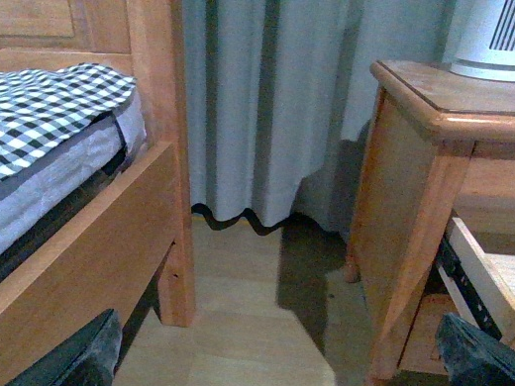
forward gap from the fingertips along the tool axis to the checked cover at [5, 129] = 9.6 in
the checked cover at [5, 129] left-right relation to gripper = left
